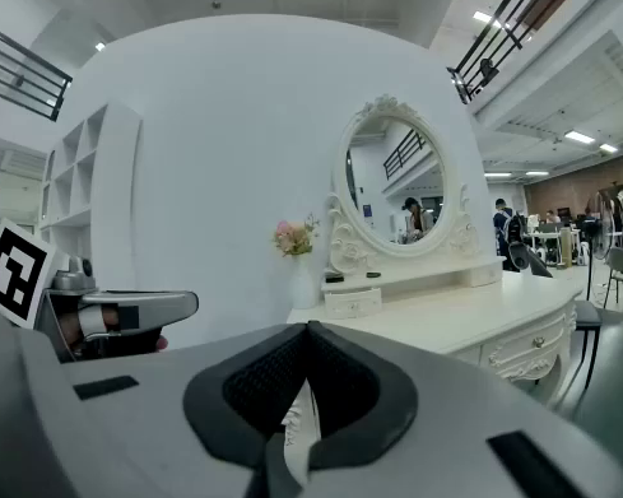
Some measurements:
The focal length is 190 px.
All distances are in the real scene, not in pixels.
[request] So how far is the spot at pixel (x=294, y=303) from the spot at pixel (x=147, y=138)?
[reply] 123.2 centimeters.
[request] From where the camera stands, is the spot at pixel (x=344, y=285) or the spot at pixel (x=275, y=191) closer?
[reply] The spot at pixel (x=344, y=285).
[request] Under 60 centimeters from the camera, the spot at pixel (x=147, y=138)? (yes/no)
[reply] No.
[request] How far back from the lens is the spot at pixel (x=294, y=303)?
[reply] 70.2 centimeters.
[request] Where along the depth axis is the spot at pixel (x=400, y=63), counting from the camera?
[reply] 70.1 centimeters.
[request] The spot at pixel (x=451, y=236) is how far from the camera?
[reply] 70.5 centimeters.
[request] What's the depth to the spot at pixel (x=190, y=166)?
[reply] 79.5 centimeters.
